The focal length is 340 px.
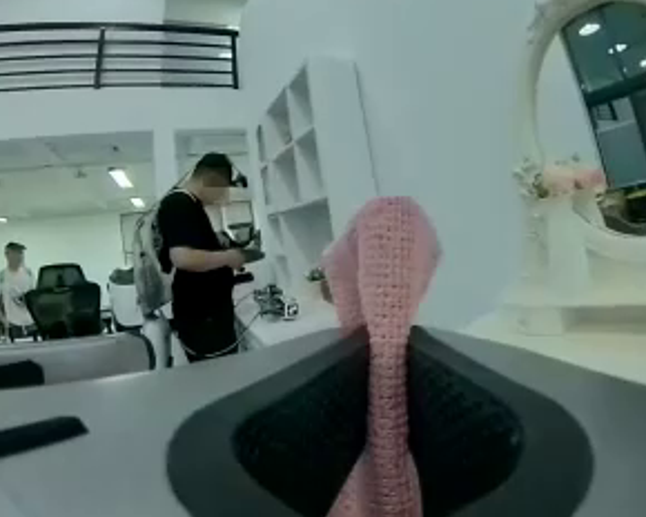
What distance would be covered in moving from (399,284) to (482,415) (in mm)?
43

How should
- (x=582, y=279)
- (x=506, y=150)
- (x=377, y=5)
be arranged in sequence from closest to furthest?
1. (x=582, y=279)
2. (x=506, y=150)
3. (x=377, y=5)

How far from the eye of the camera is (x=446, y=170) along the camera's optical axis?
3.413 feet

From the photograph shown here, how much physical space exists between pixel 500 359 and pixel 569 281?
2.471 feet

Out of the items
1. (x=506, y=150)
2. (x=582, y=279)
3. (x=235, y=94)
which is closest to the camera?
(x=582, y=279)

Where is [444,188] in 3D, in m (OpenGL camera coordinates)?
(0.410, 0.230, -1.074)

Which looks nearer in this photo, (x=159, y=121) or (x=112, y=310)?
(x=112, y=310)

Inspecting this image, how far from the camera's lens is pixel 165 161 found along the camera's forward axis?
10.532ft

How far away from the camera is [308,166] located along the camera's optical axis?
1576mm

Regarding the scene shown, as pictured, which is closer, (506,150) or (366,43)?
(506,150)

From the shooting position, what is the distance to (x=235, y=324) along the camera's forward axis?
5.477ft

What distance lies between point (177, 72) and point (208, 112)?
0.64 meters

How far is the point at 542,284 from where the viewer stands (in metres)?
0.74

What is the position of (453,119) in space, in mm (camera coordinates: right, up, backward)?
(411, 437, -948)

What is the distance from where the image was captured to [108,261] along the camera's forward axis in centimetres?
536.7

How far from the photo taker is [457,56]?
2.803 feet

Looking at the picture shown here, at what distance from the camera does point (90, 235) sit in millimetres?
5250

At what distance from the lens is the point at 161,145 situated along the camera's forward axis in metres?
3.17

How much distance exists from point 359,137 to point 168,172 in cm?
250.3

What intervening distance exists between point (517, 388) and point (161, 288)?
5.335 ft

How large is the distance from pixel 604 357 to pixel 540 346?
0.512 ft

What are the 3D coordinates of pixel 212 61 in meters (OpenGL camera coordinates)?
(-1.360, 2.155, -3.417)

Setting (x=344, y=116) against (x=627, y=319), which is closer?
(x=627, y=319)
